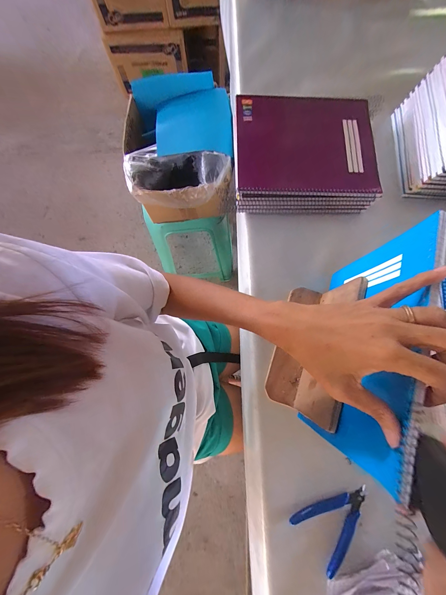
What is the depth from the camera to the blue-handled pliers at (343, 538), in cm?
33.3
